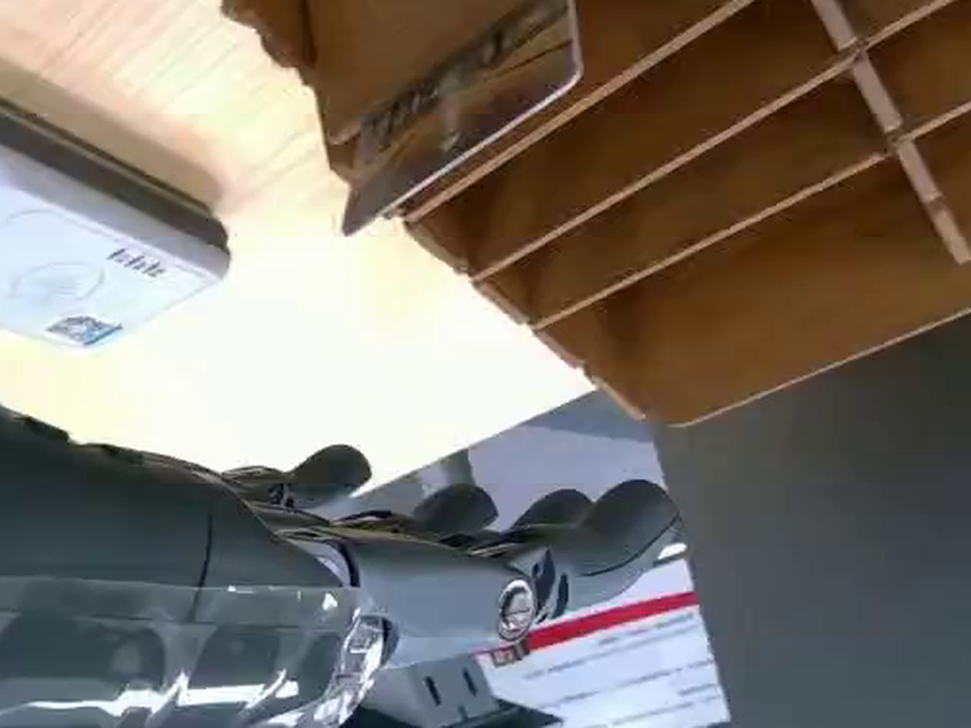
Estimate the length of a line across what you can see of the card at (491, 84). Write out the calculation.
Physical size ≈ 5.7 cm
Opposite edges: (350, 185), (577, 23)
Apparent size = √((577 − 350)² + (185 − 23)²) = 279 px
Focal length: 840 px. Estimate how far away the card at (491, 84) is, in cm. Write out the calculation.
Distance = focal length × physical size / apparent size = 840 × 5.7 / 279 = 17.2 cm
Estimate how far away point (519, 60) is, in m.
0.158
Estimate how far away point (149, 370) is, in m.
0.452
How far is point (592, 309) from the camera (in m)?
0.274
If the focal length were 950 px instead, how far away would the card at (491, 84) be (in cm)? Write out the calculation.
Distance = focal length × physical size / apparent size = 950 × 5.7 / 279 = 19.4 cm
